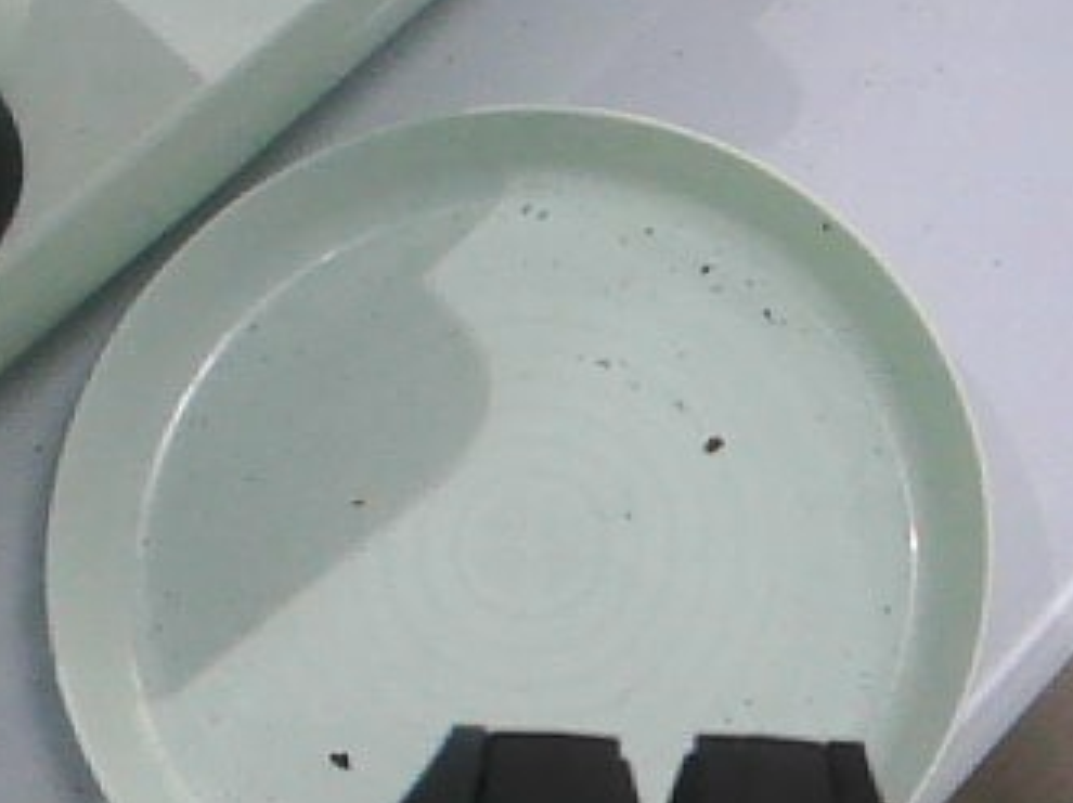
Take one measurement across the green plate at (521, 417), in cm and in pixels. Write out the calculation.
Physical size ≈ 18.4 cm
Edges: (51, 589), (962, 404)
Size in pixels = √((962 − 51)² + (589 − 404)²) = 930 px
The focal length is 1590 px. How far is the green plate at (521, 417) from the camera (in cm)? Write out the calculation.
Depth = focal length × physical size / size in pixels = 1590 × 18.4 / 930 = 31.5 cm
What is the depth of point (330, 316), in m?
0.340
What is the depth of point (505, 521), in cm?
32.9
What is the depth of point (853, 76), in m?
0.366
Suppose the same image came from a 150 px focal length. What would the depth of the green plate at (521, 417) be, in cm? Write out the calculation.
Depth = focal length × physical size / size in pixels = 150 × 18.4 / 930 = 3.0 cm
